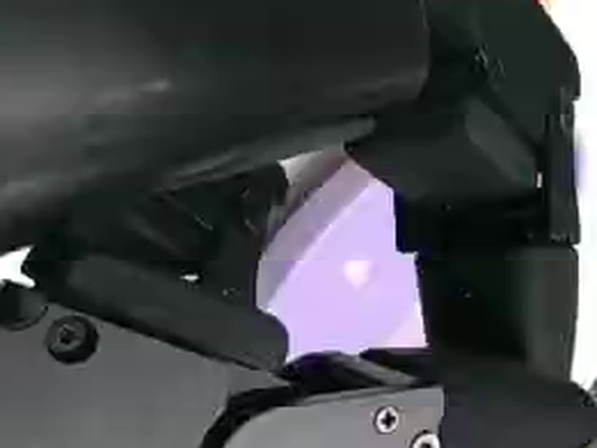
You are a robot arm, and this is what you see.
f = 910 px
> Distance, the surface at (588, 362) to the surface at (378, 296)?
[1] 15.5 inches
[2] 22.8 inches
1
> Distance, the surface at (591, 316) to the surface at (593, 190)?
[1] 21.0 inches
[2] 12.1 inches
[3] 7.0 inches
3
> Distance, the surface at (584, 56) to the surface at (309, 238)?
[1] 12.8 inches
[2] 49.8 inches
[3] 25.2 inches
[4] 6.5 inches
4
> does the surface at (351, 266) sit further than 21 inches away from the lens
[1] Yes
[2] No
2
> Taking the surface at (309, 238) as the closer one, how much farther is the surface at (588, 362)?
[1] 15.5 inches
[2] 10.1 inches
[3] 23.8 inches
1
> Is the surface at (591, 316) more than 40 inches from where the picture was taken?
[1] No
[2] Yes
1
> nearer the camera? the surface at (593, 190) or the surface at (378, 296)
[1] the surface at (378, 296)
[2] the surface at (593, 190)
1
